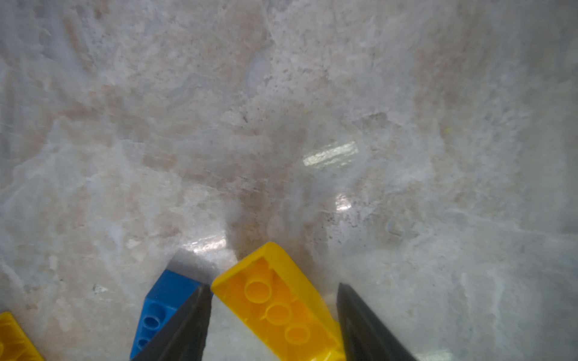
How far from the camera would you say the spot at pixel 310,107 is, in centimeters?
about 8.9 cm
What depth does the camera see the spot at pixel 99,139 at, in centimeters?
about 9.7 cm
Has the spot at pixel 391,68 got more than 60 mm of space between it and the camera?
yes
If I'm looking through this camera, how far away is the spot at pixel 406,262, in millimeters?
about 111 mm
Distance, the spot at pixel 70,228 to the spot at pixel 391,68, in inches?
about 7.1 in
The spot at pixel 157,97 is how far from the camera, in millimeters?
about 91 mm
